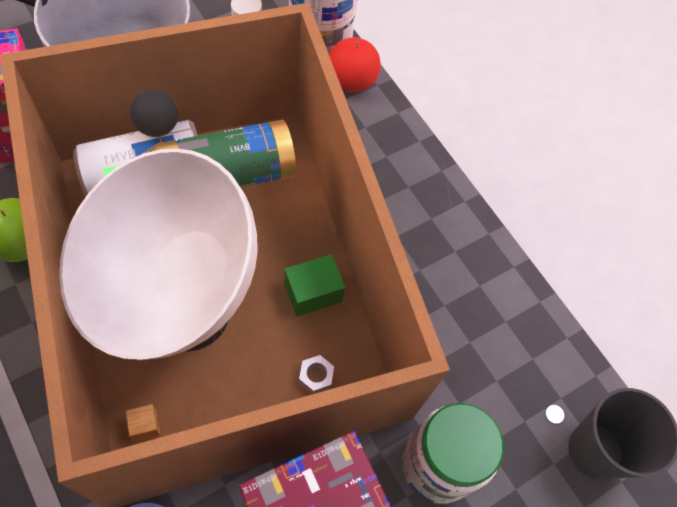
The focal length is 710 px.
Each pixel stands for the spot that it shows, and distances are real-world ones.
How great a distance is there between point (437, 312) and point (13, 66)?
1.590 feet

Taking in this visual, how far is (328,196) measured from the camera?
0.796 m

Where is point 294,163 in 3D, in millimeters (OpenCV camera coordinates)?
(-42, -87, 682)

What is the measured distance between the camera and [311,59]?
2.360 ft

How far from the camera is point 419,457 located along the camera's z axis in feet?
2.005

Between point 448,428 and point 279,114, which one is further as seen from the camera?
point 279,114

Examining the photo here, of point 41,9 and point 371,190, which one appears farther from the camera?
point 41,9

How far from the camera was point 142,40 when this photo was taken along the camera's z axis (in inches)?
26.89

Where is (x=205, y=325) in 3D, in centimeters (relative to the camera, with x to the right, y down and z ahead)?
(-11.5, 6.2, 61.5)

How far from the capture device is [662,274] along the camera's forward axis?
1.688m

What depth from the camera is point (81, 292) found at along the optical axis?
0.625m

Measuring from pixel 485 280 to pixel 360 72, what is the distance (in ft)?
0.937

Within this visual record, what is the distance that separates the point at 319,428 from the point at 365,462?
9.6 centimetres

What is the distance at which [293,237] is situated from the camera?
78.9 cm

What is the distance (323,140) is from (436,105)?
1.167m

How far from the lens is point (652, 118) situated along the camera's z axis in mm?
1897

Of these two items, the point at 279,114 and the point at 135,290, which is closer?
the point at 135,290
